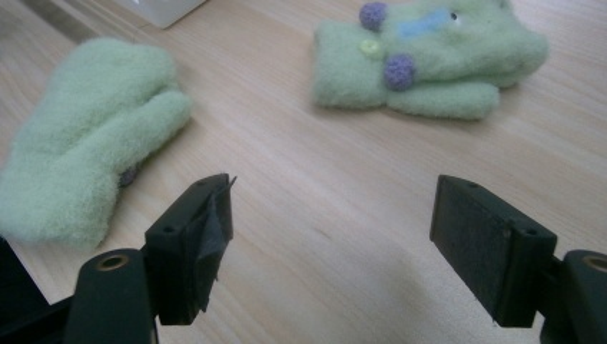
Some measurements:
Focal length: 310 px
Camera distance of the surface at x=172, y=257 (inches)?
around 2.5 inches

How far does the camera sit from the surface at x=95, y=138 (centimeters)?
around 14.0 centimeters

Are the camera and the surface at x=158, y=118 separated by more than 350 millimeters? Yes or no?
no

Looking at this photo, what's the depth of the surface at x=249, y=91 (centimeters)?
around 17.7 centimeters

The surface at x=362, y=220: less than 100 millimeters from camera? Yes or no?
no

